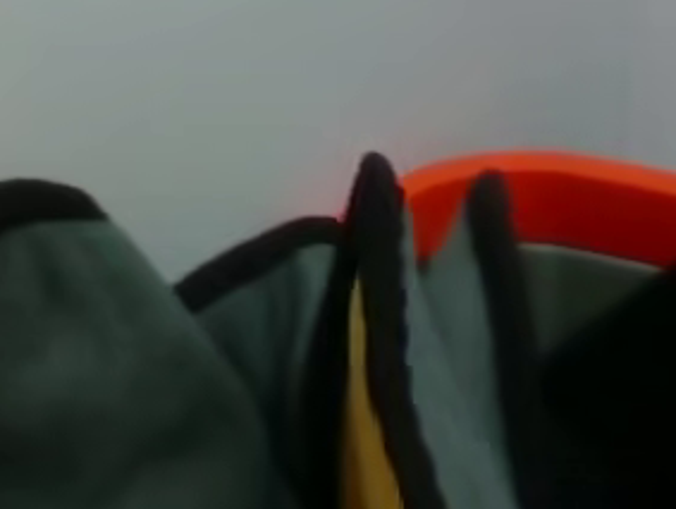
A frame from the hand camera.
Guess how far the surface at (545, 60) is from the lens. [m]
0.436
What's the distance between the surface at (3, 27) and the surface at (263, 146) in m?
0.087
Can you tell how far the surface at (127, 204) is from the camera in m?
0.314
